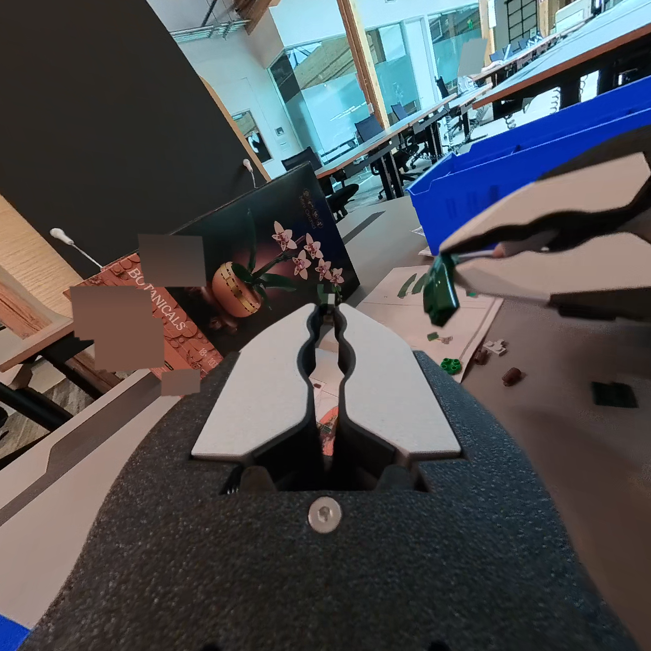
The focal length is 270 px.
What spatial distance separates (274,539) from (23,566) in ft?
1.33

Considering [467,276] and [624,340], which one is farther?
[624,340]

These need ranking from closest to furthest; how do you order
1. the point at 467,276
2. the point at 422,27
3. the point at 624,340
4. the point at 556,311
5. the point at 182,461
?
the point at 182,461 < the point at 467,276 < the point at 624,340 < the point at 556,311 < the point at 422,27

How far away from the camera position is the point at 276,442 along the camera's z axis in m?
0.07

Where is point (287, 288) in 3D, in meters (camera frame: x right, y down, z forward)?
(-0.048, -0.047, 0.344)

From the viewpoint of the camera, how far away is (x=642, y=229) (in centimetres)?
13.4

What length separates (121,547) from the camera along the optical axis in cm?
4.9

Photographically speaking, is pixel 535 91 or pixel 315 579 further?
pixel 535 91

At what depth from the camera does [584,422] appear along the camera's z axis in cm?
16.4

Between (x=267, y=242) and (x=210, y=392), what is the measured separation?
0.874 feet

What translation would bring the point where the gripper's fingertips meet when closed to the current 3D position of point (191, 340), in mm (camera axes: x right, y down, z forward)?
(-134, 24, 129)

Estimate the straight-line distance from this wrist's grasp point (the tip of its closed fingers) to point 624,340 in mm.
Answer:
217

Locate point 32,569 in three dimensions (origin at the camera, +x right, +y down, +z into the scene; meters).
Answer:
(-0.273, 0.228, 0.255)

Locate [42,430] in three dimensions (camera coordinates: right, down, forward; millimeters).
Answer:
(-2272, 839, 2190)

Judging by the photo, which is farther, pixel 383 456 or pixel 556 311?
pixel 556 311

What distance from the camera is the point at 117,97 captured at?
33.3 cm

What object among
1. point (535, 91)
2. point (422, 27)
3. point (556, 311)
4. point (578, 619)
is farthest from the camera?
point (422, 27)

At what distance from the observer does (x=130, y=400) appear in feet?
1.53

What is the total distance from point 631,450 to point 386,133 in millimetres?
3557

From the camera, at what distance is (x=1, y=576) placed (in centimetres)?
26.6

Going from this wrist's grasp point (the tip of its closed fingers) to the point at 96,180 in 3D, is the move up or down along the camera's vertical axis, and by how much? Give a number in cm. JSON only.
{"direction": "up", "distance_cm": 15.9}

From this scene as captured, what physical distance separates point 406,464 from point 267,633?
0.124 feet

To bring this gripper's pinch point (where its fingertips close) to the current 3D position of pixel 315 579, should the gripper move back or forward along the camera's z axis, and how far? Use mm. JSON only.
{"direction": "back", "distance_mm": 102}

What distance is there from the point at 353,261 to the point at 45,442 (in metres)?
0.64

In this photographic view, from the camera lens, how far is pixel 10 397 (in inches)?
42.25

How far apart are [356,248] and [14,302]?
8.209ft

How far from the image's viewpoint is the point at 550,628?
38mm
